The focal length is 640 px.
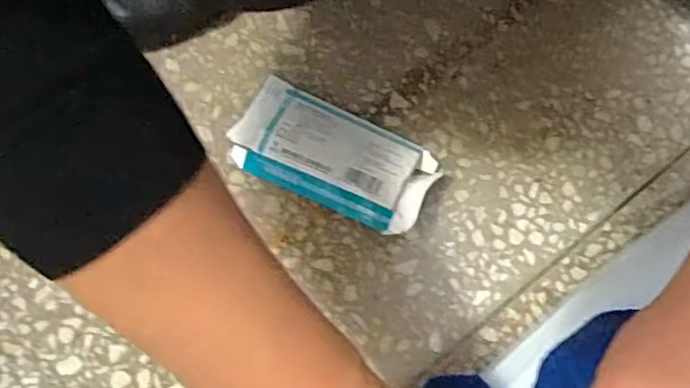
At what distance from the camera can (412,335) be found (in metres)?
0.43

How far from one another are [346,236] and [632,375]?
241 millimetres

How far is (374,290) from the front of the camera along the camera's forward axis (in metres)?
0.44

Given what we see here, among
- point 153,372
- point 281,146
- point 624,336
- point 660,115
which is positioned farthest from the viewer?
point 660,115

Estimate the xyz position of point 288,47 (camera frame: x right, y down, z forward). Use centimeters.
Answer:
(-4.6, -11.9, 51.4)

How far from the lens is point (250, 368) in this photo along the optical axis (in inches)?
9.32

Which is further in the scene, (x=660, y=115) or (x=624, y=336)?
(x=660, y=115)

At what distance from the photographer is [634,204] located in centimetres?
47.9

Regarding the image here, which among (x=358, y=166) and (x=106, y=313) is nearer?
(x=106, y=313)

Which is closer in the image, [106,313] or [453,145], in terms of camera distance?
[106,313]

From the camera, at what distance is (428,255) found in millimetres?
458

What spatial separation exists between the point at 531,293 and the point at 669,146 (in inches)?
6.70

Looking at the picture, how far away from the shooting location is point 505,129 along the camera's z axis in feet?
1.64

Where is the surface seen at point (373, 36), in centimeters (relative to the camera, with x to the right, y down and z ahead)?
(2.3, -13.0, 52.8)

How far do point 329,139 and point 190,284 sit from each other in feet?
0.83

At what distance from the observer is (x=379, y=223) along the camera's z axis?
448 mm

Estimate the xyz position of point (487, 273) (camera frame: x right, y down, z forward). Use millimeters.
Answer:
(102, 57, 453)

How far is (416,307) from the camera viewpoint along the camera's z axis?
1.449 ft

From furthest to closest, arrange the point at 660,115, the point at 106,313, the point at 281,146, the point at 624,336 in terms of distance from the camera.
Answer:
the point at 660,115 > the point at 281,146 > the point at 624,336 > the point at 106,313

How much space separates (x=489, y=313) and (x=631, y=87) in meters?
0.23

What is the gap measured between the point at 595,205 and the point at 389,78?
0.19 meters

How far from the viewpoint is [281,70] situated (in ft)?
1.65

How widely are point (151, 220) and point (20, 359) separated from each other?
26.5cm
